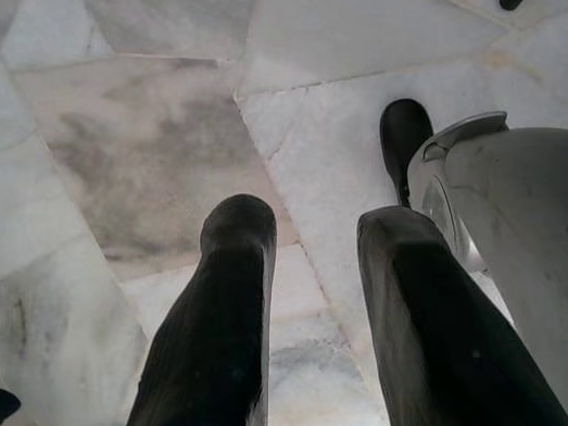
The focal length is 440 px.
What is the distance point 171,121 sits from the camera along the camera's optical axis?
641 millimetres

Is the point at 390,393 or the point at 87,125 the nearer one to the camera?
the point at 390,393

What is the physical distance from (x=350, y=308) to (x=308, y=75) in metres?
0.339

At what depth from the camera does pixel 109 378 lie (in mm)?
765

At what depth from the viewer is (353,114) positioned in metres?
0.603

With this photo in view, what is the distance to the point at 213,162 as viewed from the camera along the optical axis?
646 millimetres

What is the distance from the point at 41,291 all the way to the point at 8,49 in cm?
38.9

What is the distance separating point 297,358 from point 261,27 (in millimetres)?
487

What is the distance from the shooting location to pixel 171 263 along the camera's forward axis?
2.270 feet

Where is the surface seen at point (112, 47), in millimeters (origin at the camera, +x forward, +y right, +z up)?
(629, -247, 238)

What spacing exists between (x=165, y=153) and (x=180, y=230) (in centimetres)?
11.8

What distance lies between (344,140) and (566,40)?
303 millimetres

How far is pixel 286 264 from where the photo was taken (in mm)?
661

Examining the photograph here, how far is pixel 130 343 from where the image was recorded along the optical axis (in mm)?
740

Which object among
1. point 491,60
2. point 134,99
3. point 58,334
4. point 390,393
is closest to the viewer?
point 390,393

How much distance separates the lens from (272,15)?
0.587 m

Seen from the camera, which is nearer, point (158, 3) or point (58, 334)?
point (158, 3)

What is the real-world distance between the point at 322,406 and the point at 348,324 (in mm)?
148

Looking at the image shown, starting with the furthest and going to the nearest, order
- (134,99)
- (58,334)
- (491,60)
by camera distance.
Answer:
1. (58,334)
2. (134,99)
3. (491,60)

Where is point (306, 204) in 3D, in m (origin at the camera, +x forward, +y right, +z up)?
(0.639, 0.032, 0.012)

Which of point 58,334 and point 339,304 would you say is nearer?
point 339,304

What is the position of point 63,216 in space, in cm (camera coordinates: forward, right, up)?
(70.5, -35.1, -0.6)

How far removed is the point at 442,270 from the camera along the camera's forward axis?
0.229 feet
